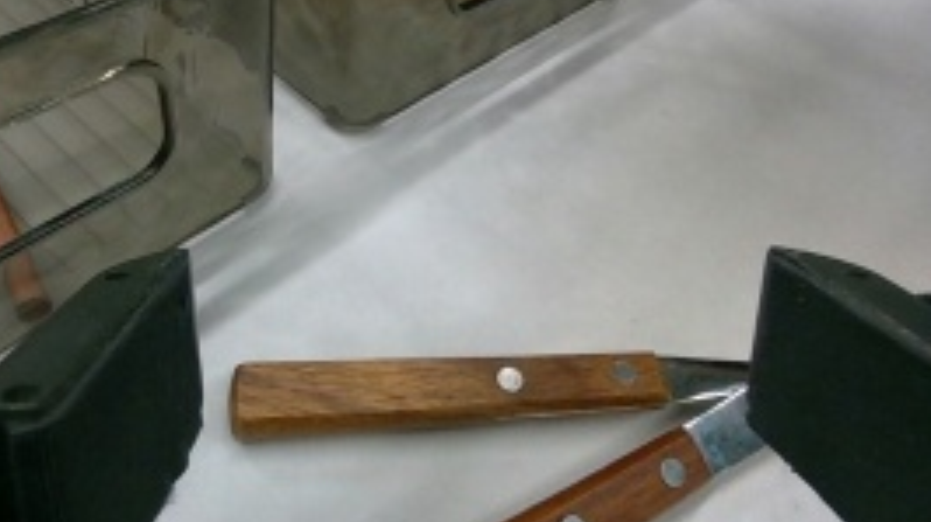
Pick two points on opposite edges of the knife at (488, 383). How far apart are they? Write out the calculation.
True span ≈ 1.3 cm
Opposite edges: (488, 359), (490, 419)
Span in the image = √((490 - 488)² + (419 - 359)²) = 60 px
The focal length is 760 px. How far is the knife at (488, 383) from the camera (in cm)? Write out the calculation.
Depth = focal length · true span / span in the image = 760 · 1.3 / 60 = 16.5 cm
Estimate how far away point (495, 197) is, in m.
0.224
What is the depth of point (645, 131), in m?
0.253
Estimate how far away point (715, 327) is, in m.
0.203
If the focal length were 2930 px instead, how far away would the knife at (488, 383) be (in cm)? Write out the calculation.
Depth = focal length · true span / span in the image = 2930 · 1.3 / 60 = 63.5 cm
